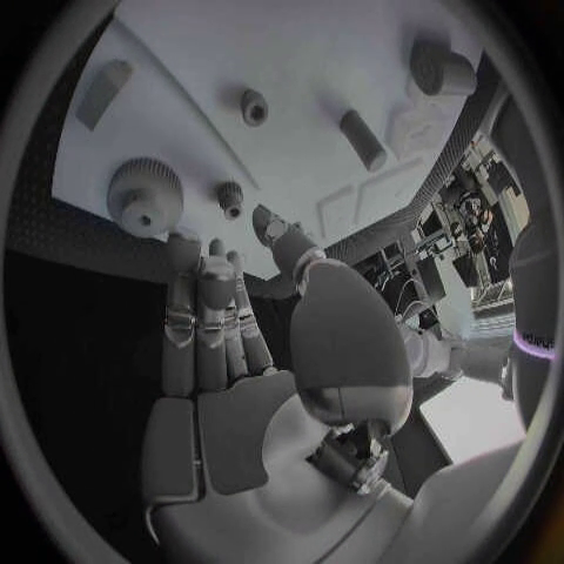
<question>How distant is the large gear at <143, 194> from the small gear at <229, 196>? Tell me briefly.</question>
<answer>6.4 centimetres or so.</answer>
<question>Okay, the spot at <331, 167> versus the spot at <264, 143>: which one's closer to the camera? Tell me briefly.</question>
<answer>The spot at <264, 143>, by the look of it.</answer>
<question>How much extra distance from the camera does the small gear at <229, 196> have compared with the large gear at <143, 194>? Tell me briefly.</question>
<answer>My estimate is 4.1 centimetres.</answer>
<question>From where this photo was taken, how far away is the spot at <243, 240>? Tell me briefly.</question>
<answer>I'd estimate 20.5 centimetres.</answer>
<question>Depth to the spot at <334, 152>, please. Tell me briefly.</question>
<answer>Its depth is about 11.2 centimetres.</answer>
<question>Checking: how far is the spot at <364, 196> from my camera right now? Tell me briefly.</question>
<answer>Roughly 19.5 centimetres from the viewpoint.</answer>
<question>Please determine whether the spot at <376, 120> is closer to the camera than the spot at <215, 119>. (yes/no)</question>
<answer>No</answer>
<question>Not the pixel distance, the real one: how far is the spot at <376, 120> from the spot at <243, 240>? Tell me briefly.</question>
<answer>I get 18.4 centimetres.</answer>
